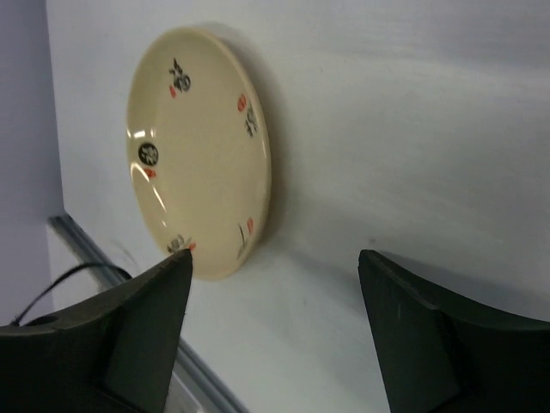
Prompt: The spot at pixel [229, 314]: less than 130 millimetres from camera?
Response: nope

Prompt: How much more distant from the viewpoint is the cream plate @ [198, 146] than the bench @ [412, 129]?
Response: 88 millimetres

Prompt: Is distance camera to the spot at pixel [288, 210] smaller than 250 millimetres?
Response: yep

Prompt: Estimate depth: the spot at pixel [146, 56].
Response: 218 millimetres

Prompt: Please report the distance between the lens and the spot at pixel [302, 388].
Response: 191 millimetres

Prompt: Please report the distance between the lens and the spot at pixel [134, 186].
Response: 263 millimetres

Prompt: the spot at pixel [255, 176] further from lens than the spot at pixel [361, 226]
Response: yep

